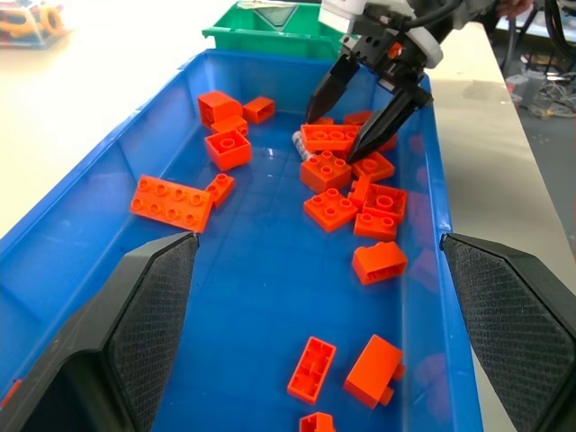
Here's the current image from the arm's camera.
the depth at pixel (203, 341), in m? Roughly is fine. 0.21 meters.
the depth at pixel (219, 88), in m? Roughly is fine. 0.37 meters.
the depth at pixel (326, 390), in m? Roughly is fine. 0.19 meters.
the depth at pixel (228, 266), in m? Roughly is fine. 0.24 meters.
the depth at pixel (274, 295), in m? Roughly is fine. 0.23 meters.
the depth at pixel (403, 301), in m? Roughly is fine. 0.22 meters.
